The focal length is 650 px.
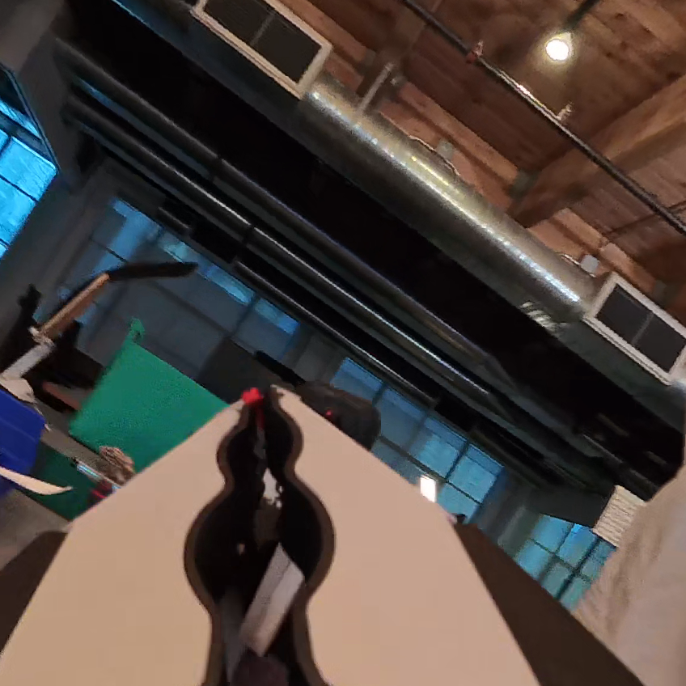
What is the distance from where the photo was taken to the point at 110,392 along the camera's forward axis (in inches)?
56.62

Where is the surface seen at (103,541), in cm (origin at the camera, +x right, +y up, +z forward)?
(-3.4, -2.9, 8.5)

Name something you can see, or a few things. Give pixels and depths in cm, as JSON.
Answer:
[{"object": "silver air duct", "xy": [442, 184], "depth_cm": 392.8}]

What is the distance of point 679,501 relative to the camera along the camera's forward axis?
39.9cm

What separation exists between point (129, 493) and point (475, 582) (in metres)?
0.053

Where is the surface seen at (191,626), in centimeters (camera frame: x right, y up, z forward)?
(-1.8, -3.5, 7.2)

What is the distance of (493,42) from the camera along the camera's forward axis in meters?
3.913

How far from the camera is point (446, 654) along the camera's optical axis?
0.237ft

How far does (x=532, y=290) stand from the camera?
413.8cm

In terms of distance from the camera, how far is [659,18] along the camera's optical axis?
3312 millimetres

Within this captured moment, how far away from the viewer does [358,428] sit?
312 mm

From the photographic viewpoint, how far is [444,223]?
4038 millimetres
